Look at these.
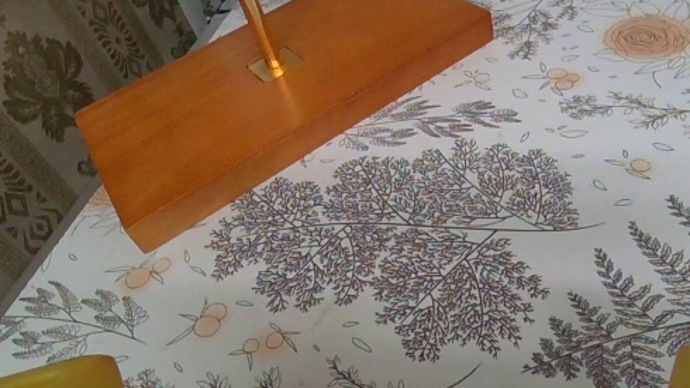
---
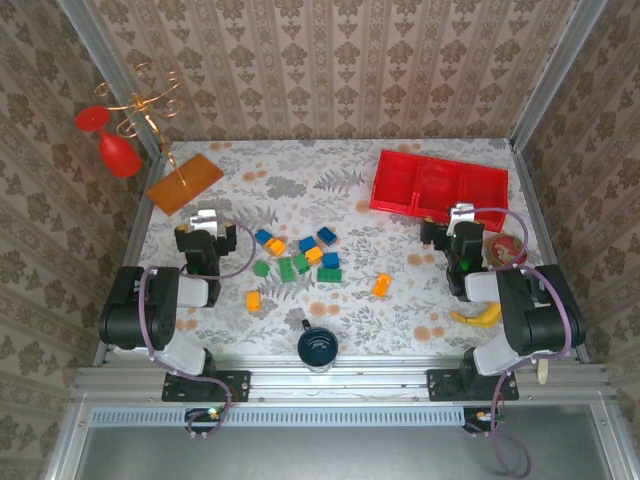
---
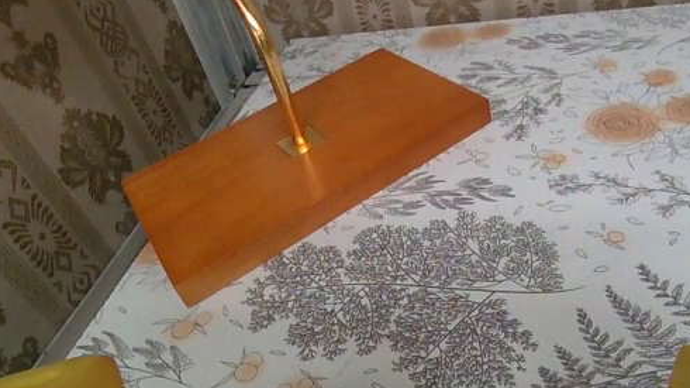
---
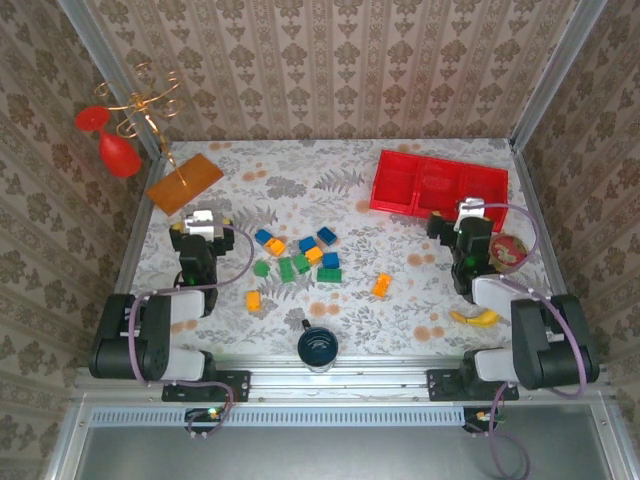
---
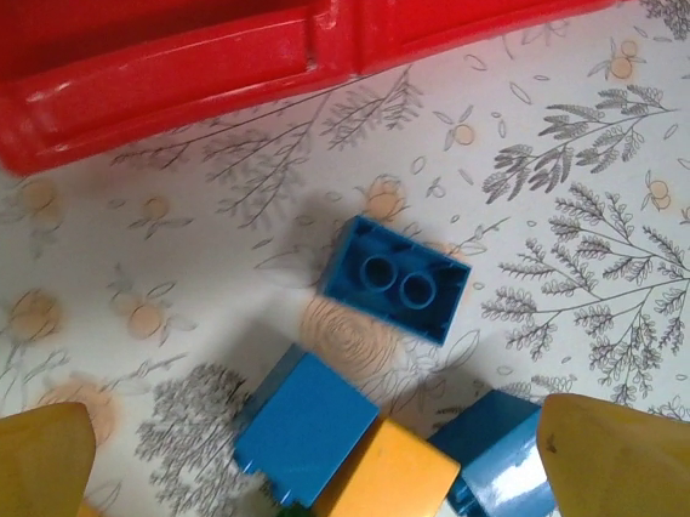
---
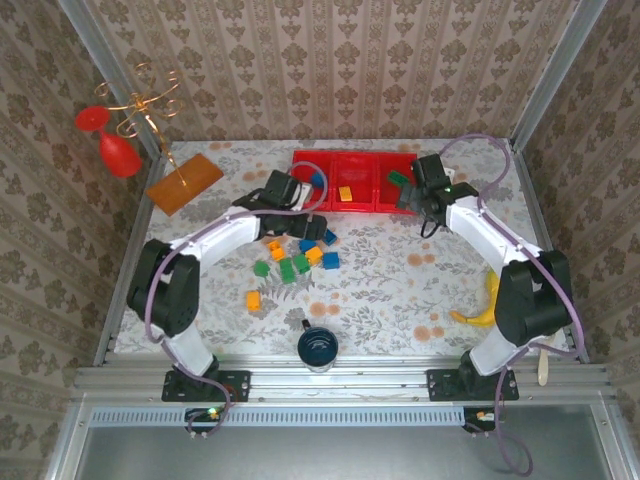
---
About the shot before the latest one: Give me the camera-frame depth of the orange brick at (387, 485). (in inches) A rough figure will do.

6 in

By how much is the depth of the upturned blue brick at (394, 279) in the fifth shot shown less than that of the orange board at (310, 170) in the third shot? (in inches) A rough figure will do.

6 in

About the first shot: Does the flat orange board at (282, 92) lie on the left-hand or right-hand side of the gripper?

Left

